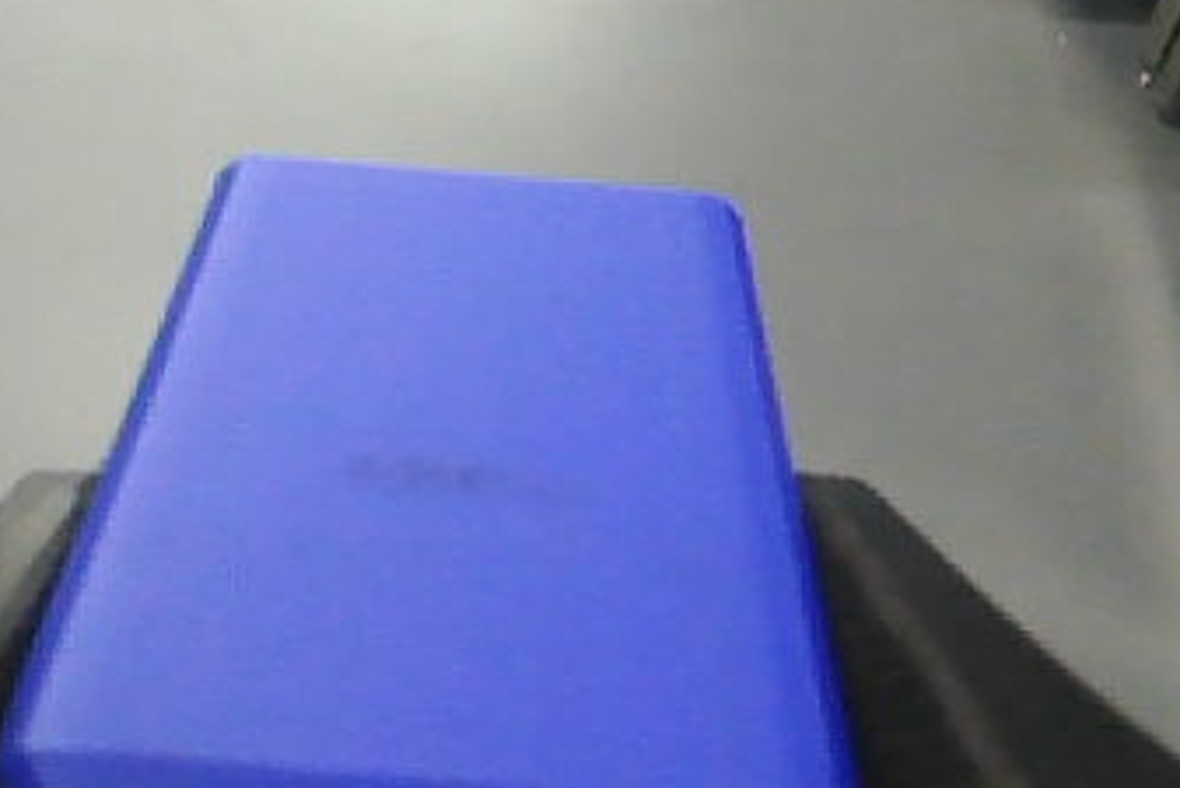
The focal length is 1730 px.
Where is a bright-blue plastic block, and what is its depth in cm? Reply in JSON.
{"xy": [425, 751], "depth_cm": 8.9}
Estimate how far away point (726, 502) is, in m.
0.109
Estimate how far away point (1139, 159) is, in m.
1.644
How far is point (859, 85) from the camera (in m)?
1.707
